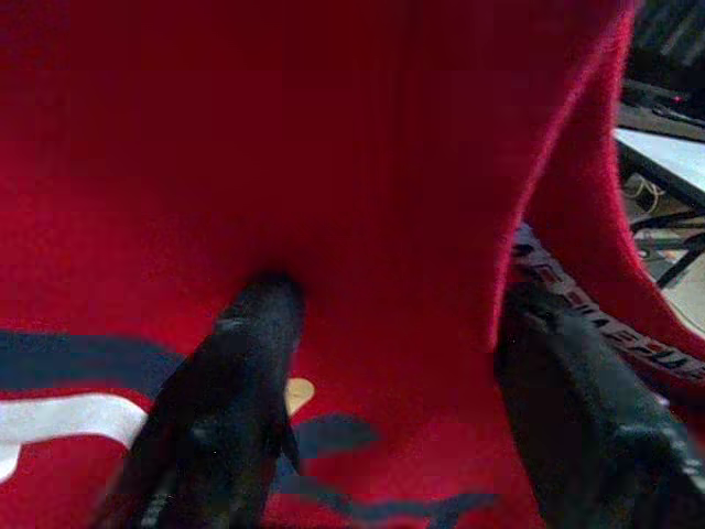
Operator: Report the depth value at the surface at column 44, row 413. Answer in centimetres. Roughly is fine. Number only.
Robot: 11
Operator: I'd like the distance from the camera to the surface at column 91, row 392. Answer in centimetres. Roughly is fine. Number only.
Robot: 11
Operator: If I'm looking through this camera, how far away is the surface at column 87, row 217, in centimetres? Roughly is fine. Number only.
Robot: 9
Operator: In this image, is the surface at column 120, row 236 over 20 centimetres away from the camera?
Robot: no
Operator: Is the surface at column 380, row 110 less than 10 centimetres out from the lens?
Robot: yes
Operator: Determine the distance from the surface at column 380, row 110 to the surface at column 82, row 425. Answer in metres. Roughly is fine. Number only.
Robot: 0.11
